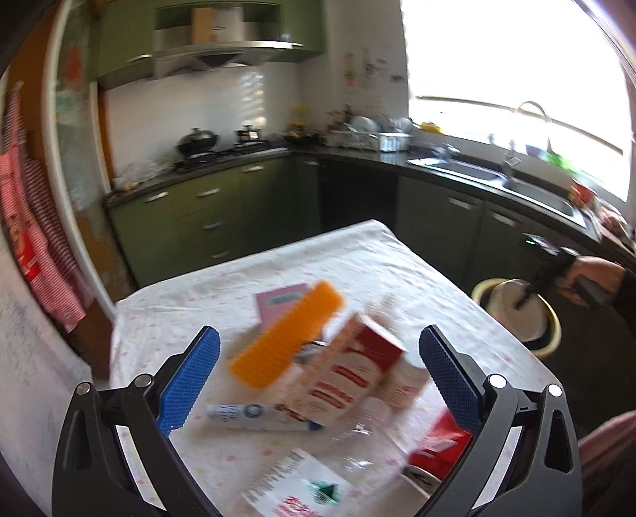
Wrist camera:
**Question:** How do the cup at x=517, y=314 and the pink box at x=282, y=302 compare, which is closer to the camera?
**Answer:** The pink box

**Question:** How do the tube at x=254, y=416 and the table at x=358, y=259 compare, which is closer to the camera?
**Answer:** The tube

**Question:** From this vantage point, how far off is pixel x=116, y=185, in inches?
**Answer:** 45.4 inches

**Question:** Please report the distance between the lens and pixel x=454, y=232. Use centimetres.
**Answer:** 84.0 centimetres

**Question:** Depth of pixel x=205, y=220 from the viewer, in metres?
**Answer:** 1.420 metres

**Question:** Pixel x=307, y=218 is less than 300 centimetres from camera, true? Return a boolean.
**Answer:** True

